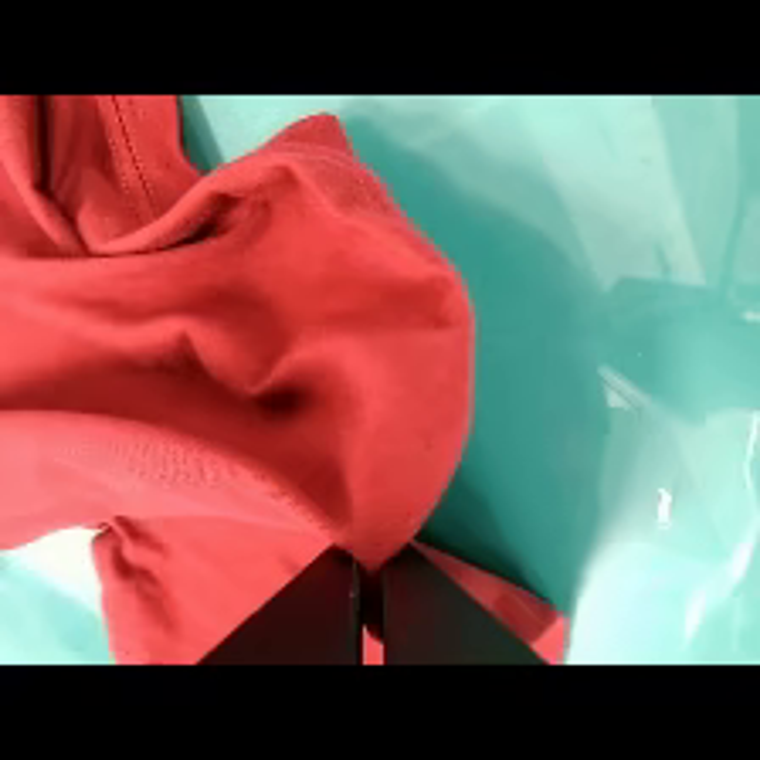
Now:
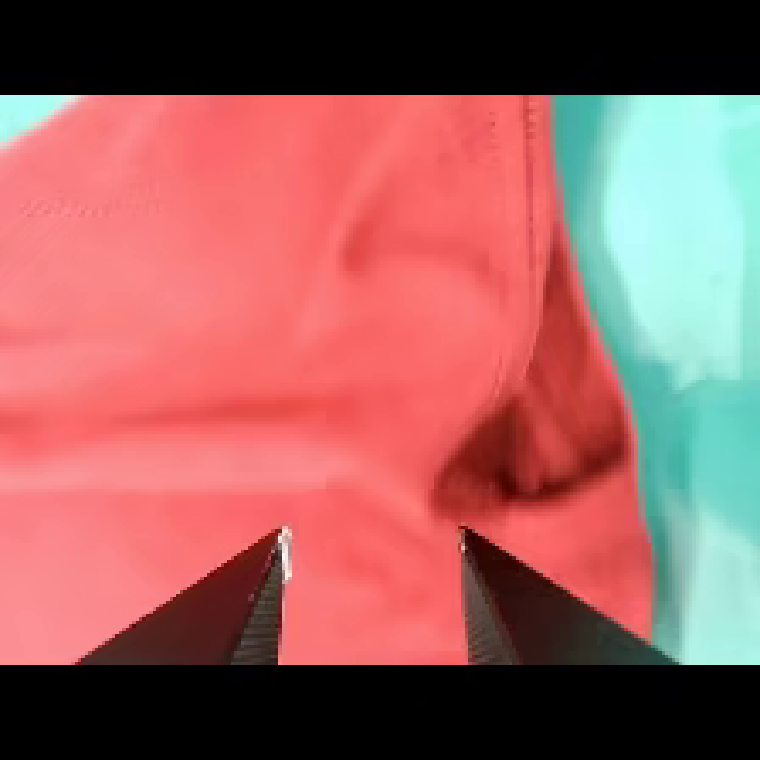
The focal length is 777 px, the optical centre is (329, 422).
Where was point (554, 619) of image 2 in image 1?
on the gripper
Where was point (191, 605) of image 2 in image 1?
on the gripper
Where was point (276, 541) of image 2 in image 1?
on the gripper
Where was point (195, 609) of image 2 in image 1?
on the gripper
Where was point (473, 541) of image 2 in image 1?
on the gripper
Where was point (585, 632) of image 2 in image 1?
on the gripper
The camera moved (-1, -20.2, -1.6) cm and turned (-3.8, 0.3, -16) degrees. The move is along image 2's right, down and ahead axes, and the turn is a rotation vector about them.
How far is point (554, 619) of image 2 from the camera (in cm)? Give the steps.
In image 1: it moves with the camera, so can't triangulate
Depth by eye ~ 14.0 cm
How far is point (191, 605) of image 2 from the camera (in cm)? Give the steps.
In image 1: it moves with the camera, so can't triangulate
Depth by eye ~ 14.8 cm
